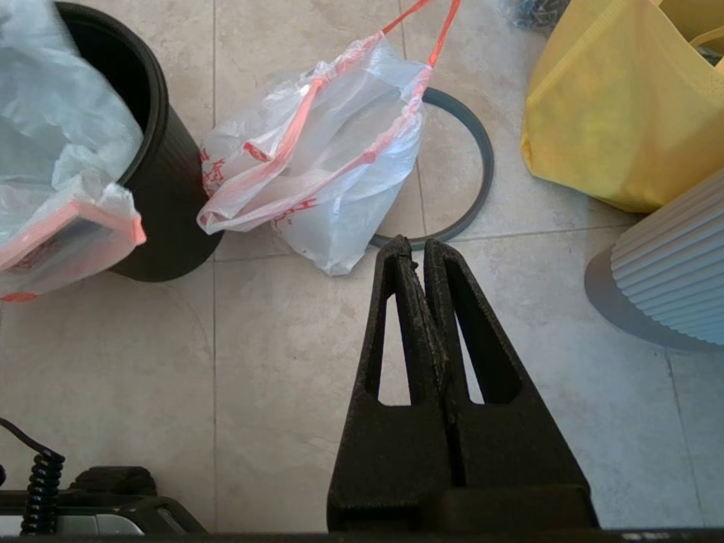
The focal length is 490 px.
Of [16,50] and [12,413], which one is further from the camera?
[12,413]

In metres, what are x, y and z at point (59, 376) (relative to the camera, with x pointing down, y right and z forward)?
(0.142, -0.408, 0.669)

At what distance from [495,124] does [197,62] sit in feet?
1.516

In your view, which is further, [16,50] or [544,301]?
[544,301]

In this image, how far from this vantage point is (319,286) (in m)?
0.675

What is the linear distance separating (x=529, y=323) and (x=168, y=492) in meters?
0.516

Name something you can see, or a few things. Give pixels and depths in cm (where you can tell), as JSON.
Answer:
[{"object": "full trash bag", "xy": [320, 173], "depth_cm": 54.7}, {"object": "black bin", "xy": [159, 188], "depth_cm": 49.6}, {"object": "grey ring", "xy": [476, 188]}]

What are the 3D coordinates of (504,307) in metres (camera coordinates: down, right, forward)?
(0.049, 0.194, 0.655)

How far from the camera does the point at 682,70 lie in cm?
40.4

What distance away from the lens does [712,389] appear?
630 mm

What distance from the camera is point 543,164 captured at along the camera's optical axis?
65.3cm

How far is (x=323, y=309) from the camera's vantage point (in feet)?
2.191

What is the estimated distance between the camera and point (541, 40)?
0.734 meters

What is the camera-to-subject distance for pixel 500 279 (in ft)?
2.172

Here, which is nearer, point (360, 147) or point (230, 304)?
point (360, 147)

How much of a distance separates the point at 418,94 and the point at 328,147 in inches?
4.61

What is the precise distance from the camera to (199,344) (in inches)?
26.28

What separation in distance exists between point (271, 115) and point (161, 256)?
0.212m
